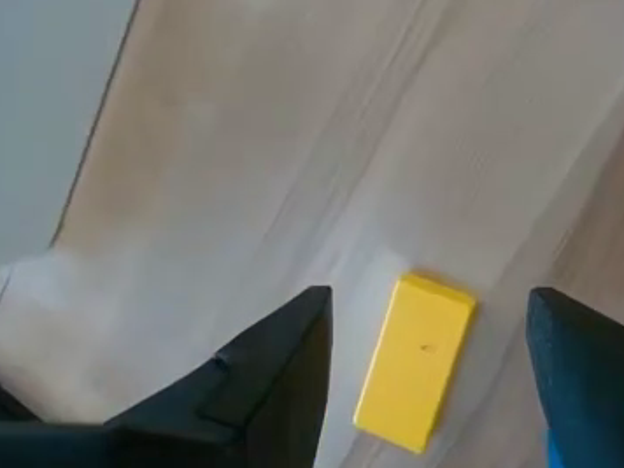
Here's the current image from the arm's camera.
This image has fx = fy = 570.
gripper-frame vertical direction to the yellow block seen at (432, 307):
down
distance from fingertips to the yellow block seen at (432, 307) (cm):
9.6
